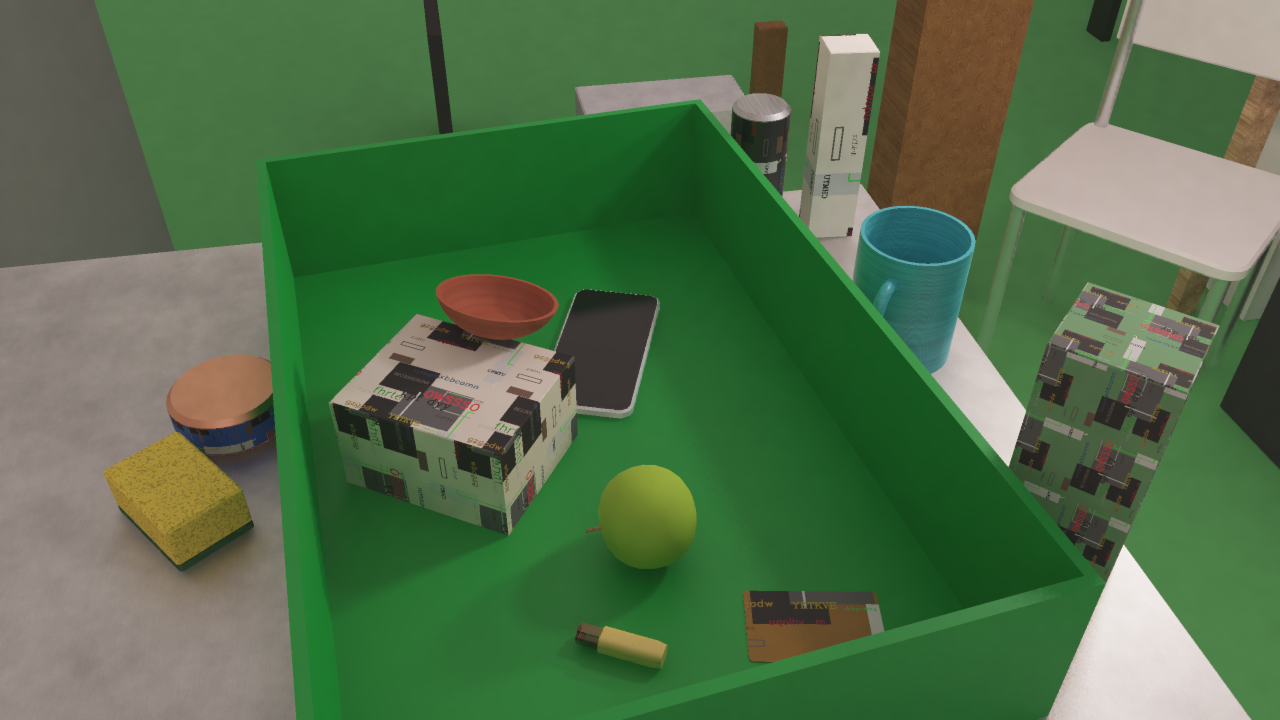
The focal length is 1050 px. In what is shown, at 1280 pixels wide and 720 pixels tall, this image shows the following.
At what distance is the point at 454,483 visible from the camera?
2.310 feet

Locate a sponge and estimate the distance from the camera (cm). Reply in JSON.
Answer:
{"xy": [179, 500], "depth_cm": 69.1}

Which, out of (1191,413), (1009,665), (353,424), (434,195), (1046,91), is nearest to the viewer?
(1009,665)

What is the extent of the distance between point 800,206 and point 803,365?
0.821ft

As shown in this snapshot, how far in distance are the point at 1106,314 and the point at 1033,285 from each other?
83.56 inches

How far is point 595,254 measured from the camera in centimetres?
98.9

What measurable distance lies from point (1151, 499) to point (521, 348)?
1682mm

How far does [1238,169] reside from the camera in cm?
209.5

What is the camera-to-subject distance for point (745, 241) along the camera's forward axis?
36.18 inches

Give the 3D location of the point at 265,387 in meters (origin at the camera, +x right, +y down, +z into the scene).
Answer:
(-0.281, 0.021, 0.787)

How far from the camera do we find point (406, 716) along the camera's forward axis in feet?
2.00

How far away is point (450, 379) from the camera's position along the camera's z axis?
725mm

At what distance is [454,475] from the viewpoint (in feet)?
2.29

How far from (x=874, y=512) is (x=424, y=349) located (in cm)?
33.8

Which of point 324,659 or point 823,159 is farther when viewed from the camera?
point 823,159

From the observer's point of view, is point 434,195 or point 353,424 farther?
point 434,195

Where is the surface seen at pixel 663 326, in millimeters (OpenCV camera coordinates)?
(20, -29, 902)

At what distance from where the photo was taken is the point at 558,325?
2.960ft

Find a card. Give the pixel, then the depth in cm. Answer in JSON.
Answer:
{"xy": [806, 621], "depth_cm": 66.1}
